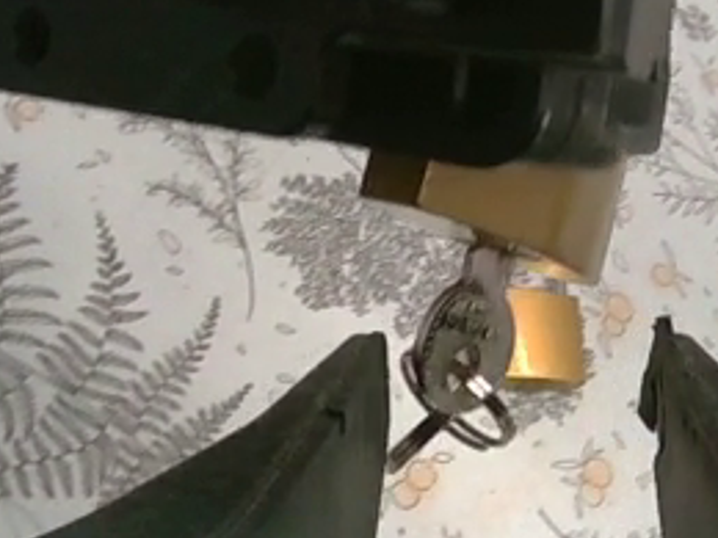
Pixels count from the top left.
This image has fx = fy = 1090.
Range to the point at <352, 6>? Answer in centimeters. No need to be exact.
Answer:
6 cm from the camera.
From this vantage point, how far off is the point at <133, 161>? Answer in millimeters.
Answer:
About 348 mm.
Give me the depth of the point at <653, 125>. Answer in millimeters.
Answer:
The depth is 139 mm.
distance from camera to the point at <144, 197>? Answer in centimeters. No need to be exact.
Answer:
About 34 cm from the camera.
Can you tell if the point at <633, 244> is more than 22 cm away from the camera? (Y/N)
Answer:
Y
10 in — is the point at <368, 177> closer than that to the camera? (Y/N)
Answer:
Y
